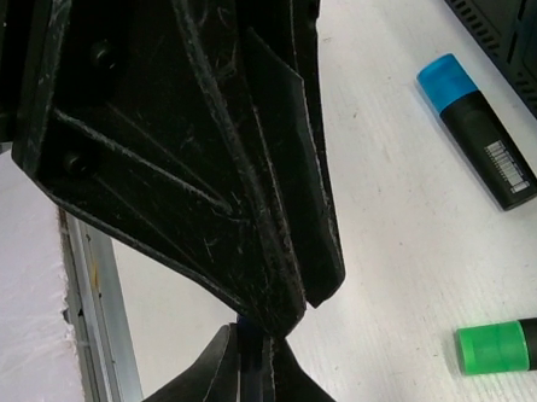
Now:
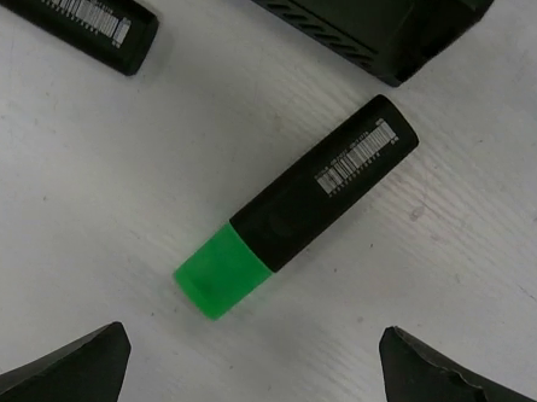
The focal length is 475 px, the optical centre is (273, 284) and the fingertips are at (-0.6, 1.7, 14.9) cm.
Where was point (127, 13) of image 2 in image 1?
[529, 180]
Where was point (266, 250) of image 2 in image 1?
[535, 351]
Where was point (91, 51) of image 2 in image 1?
[491, 186]
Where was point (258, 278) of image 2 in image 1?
[517, 366]
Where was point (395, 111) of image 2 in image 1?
out of view
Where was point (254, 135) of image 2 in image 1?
out of view
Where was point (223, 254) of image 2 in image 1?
[503, 337]
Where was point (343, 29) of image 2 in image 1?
out of view
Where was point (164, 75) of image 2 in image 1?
[523, 221]
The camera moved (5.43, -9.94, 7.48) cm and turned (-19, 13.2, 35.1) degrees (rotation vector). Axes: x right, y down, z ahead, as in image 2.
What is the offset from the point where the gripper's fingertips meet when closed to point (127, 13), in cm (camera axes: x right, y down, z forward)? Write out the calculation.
Match in image 1: (529, 180)
Lens distortion: small
Corrected for the turn = (529, 180) rotated by (19, -13.2, -35.1) degrees = (277, -97)
Parallax in x = 277 - 127 = 150 px
Pixels from centre = 277 - 273 = 4 px
Depth = (focal length * move right - pixels from centre * move ahead) / parallax = (475 * 5.43 - 4 * 7.48) / 150 = (2579.25 - 29.92) / 150 = 2549.33 / 150 = 17.0 cm
Right of the camera = (x - centre x) * depth / focal length = (127 - 273) * 17.0 / 475 = -5.2 cm
Down from the camera = (y - centre y) * depth / focal length = (13 - 284) * 17.0 / 475 = -9.7 cm
Offset = (right, down, depth) - fingertips = (-5.2, -9.7, 17.0) - (-0.6, 1.7, 14.9) = (-4.6, -11.4, 2.1) cm
Would the fingertips close on that exact spot? no
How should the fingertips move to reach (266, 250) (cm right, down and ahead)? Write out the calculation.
Match in image 1: (535, 351)
Lens distortion: small
Corrected for the turn = (535, 351) rotated by (19, -13.2, -35.1) degrees = (367, 75)
Parallax in y = 75 - 250 = -175 px
Pixels from centre = 75 - 284 = -209 px
Depth = (focal length * move down - pixels from centre * move ahead) / parallax = (475 * (-9.94) - (-209) * 7.48) / (-175) = (-4721.5 - (-1563.32)) / (-175) = -3158.18 / (-175) = 18.0 cm
Right of the camera = (x - centre x) * depth / focal length = (266 - 273) * 18.0 / 475 = -0.3 cm
Down from the camera = (y - centre y) * depth / focal length = (250 - 284) * 18.0 / 475 = -1.3 cm
Offset = (right, down, depth) - fingertips = (-0.3, -1.3, 18.0) - (-0.6, 1.7, 14.9) = (0.3, -3.0, 3.1) cm
Would the fingertips close on that exact spot? no
